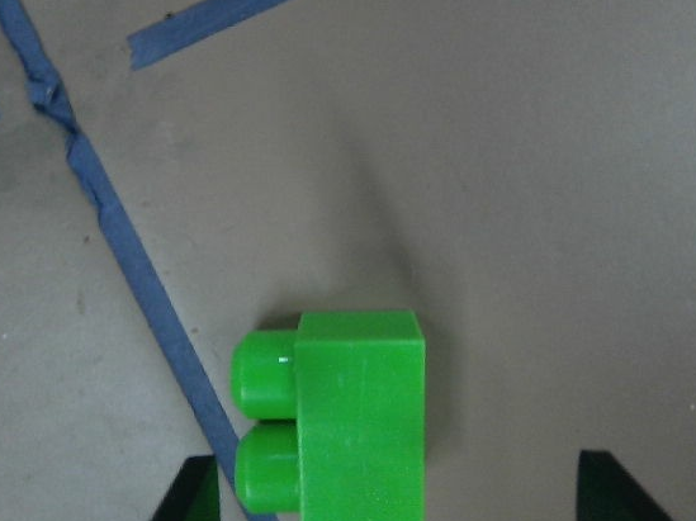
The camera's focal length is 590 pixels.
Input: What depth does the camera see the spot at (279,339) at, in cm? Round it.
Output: About 18 centimetres.
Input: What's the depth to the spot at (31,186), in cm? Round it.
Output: About 19 centimetres.
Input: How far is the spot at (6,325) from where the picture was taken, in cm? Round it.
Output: About 20 centimetres.
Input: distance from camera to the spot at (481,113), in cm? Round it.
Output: About 18 centimetres.
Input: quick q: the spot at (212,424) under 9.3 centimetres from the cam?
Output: No.
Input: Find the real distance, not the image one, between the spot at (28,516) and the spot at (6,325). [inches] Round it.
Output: About 3 inches.
